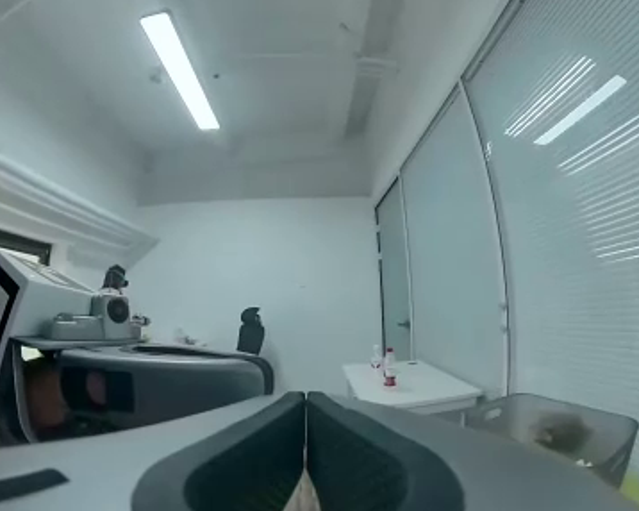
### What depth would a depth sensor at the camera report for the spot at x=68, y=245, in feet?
approx. 6.9ft

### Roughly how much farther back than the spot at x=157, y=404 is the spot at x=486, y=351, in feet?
approx. 3.6ft

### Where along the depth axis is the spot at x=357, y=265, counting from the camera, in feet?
approx. 10.4ft

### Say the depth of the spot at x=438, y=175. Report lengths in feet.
approx. 5.5ft

